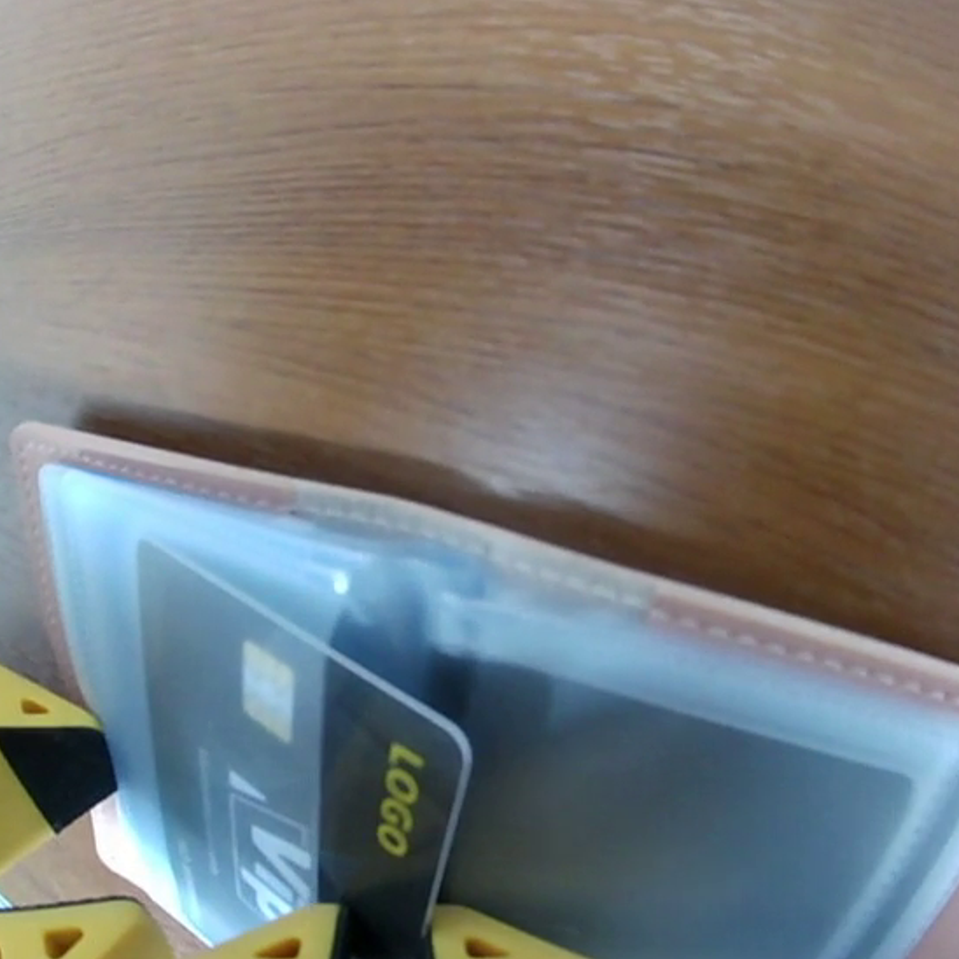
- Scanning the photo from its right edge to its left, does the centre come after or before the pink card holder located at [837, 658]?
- after
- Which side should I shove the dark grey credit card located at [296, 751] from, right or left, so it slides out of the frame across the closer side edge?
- right
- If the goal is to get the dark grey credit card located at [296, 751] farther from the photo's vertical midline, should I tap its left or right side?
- right
